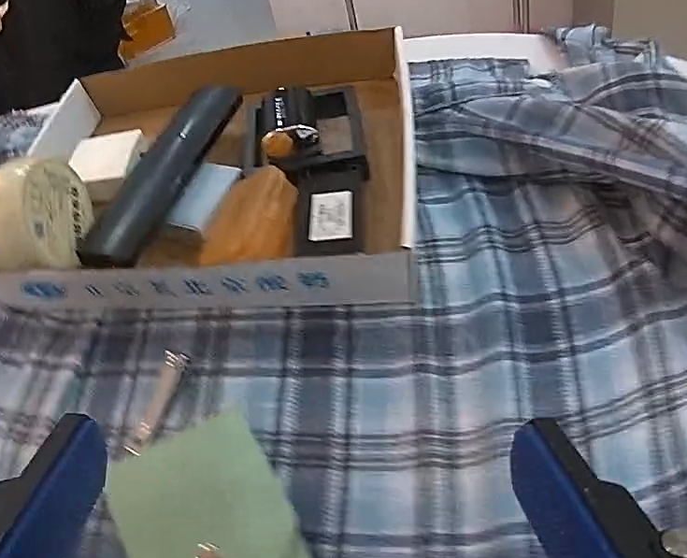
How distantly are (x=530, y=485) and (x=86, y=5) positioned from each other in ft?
5.109

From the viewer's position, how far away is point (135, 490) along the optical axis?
218mm

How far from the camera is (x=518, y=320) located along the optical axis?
249 millimetres

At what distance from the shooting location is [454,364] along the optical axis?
0.243 metres

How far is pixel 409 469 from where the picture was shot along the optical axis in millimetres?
216

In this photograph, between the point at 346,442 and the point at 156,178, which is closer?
the point at 346,442

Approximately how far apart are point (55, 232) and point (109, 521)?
0.155 meters

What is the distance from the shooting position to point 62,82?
137.7cm

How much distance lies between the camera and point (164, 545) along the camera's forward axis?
0.201 metres

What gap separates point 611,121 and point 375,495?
0.729ft

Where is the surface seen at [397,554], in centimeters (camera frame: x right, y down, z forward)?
(2.1, 10.2, 19.5)

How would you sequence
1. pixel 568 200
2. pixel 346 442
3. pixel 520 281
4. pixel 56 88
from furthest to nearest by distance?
pixel 56 88
pixel 568 200
pixel 520 281
pixel 346 442

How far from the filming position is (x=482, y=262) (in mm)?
271

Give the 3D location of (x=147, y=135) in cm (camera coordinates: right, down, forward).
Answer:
(-13.7, -10.1, 37.9)

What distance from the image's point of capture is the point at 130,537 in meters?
0.205

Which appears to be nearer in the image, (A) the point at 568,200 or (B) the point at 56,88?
(A) the point at 568,200

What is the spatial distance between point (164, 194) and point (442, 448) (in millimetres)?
189
